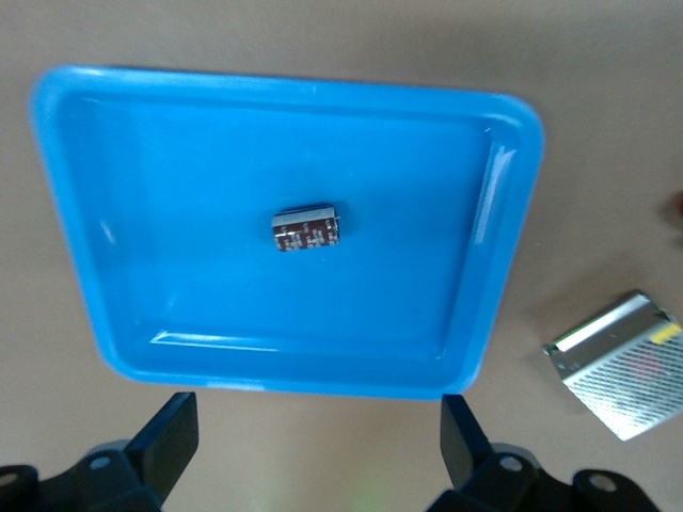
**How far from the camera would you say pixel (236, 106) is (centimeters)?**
28.3 cm.

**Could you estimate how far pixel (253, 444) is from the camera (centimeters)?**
46.0 cm.

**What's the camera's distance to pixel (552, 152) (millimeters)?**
302 mm.

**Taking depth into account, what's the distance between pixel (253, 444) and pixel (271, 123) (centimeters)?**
35.0 cm.

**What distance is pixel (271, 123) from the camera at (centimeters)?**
29.2 cm.

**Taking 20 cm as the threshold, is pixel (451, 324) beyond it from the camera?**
Yes.

